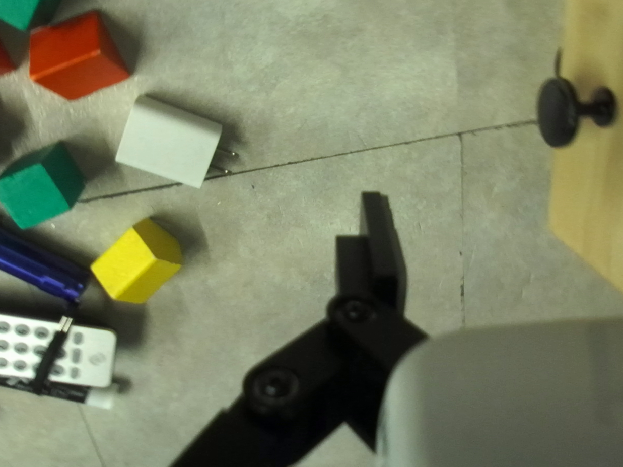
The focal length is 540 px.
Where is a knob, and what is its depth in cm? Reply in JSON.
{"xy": [563, 109], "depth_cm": 22.3}
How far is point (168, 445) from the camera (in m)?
0.44
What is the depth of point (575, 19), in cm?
23.9
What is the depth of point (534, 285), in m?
0.42
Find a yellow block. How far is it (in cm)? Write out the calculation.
Pixel: (136, 265)
Endpoints: (108, 292), (170, 234)
Size in the image = √((170 - 108)² + (292 - 234)²) = 85 px
Actual size ≈ 5.2 cm
Distance = focal length · actual size / size in the image = 540 · 5.2 / 85 = 33.0 cm
